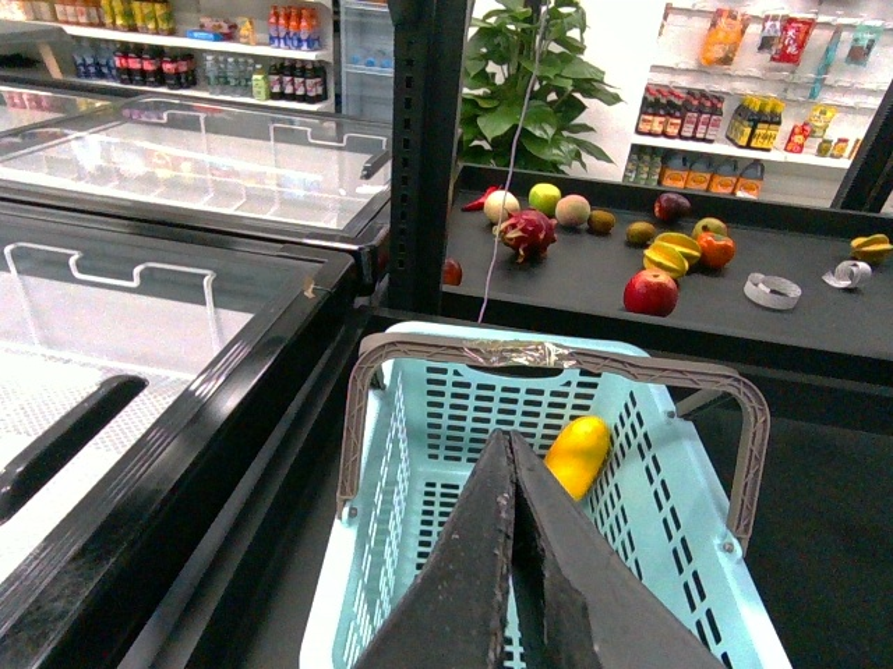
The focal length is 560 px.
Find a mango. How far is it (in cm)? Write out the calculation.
Position in the image: (578, 455)
Edges: (557, 439), (601, 467)
Span in the image = √((601 − 557)² + (467 − 439)²) = 52 px
Real span ≈ 5.6 cm
Depth = focal length × real span / span in the image = 560 × 5.6 / 52 = 60.3 cm
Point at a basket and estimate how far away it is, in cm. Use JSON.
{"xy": [670, 530], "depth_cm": 45.0}
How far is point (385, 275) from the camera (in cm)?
93.8
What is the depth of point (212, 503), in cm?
50.3
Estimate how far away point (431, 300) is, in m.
0.905
